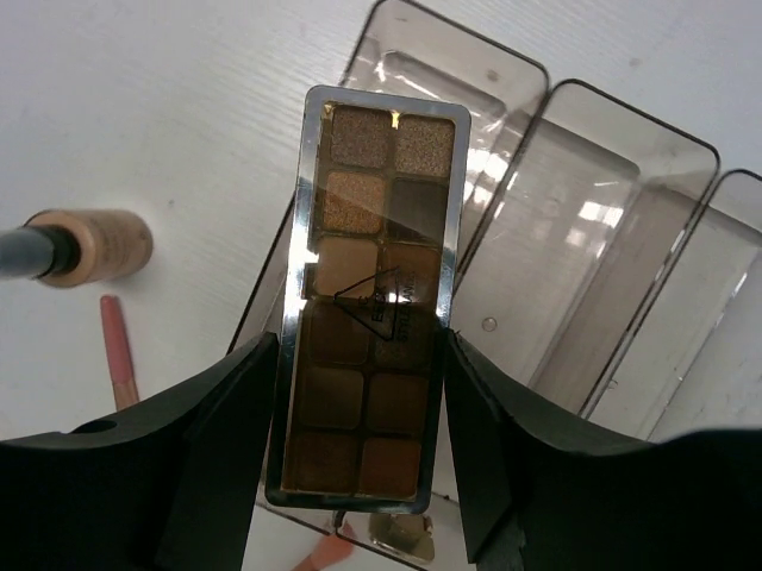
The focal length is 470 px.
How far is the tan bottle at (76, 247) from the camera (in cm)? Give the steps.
Real span ≈ 3.4 cm
Endpoints: (76, 209), (76, 284)
Apparent span = 284 − 209 = 75 px
Depth = focal length × real span ÷ apparent span = 470 × 3.4 ÷ 75 = 21.3 cm
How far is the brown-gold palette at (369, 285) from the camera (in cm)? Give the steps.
Real span ≈ 12.7 cm
Endpoints: (345, 508), (390, 95)
Apparent span = √((390 − 345)² + (508 − 95)²) = 415 px
Depth = focal length × real span ÷ apparent span = 470 × 12.7 ÷ 415 = 14.4 cm
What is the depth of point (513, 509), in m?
0.072
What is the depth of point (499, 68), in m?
0.242
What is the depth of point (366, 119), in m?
0.141
